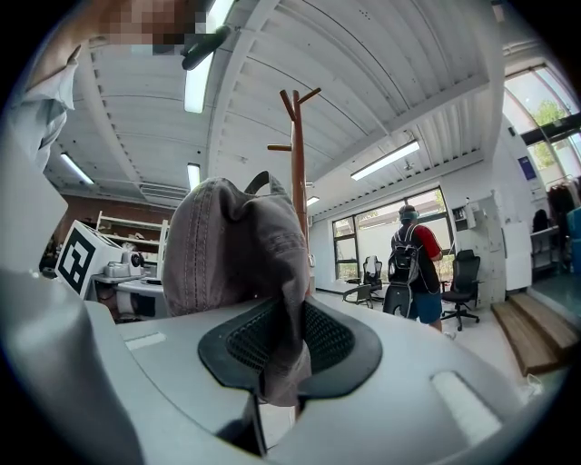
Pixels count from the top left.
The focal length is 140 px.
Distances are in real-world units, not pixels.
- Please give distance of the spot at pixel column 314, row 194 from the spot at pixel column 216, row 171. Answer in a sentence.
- They're about 2.52 m apart.
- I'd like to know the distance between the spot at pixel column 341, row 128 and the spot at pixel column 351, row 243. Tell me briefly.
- roughly 3.43 m
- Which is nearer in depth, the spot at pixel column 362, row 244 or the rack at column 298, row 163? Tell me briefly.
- Looks like the rack at column 298, row 163.
